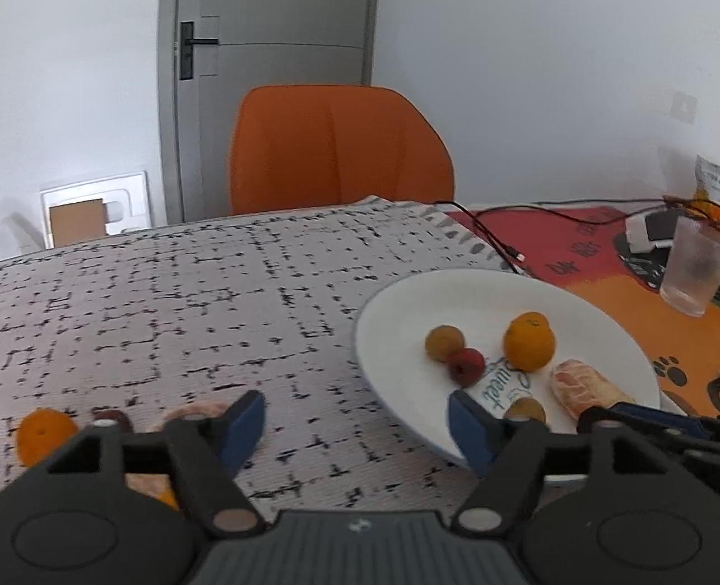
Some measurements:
From the camera, how far is pixel (557, 566)?
Measured from the camera, pixel (557, 566) is 4.5 cm away.

Camera-to-pixel (107, 95) range?
By my estimate, pixel (107, 95) is 123.8 cm from the camera.

How far are pixel (107, 95) and pixel (321, 91) from each other?
The distance from pixel (107, 95) to pixel (321, 91) is 103.7 cm.

Pixel (321, 91) vs pixel (433, 335): is the first one farther from the camera? Reply YES or NO.
YES

Which one is more distant from the lens: pixel (661, 207) or pixel (688, 245)?
Of pixel (661, 207) and pixel (688, 245), the more distant from the viewpoint is pixel (661, 207).

At what distance from the camera does pixel (561, 18) appear?
The camera sees pixel (561, 18) at a depth of 75.5 cm.

Estimate the distance that separates pixel (688, 245) and pixel (557, 566).
The straight-line distance between pixel (688, 245) and pixel (557, 566) is 48.3 cm.

Measure pixel (561, 18) to pixel (433, 335), straight line.
A string stretched from pixel (561, 18) to pixel (433, 335) would measure 93.9 cm.

